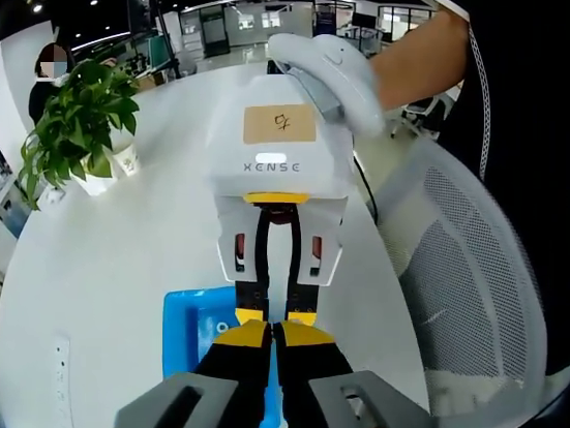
what is distance of the spot at <276, 393> to the camera
Reply in plain English.
Answer: Close to 18.8 cm.
What distance is there between the spot at <233, 171> and the spot at <381, 122>? Reply in plain English.
Answer: The distance is about 6.2 cm.
Which is farther from the spot the photo was taken from, the spot at <214, 242> or the spot at <381, 122>? Reply in plain English.
Answer: The spot at <214, 242> is deeper.
am i right that the spot at <220, 63> is further from camera than the spot at <233, 171>
(yes/no)
Answer: yes
If I'm looking through this camera, how far away is the spot at <271, 79>? Reply in plain English.
Answer: Maybe 7.8 cm.
what depth is the spot at <305, 173> at
Reply in plain English.
Answer: It's 7.4 cm away.
